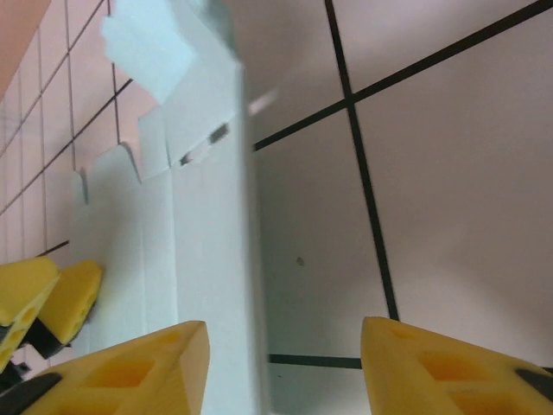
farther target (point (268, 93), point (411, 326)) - point (268, 93)
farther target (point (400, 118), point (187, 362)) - point (400, 118)
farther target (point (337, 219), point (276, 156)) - point (276, 156)
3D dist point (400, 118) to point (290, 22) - 8 cm
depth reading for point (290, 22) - 16 cm
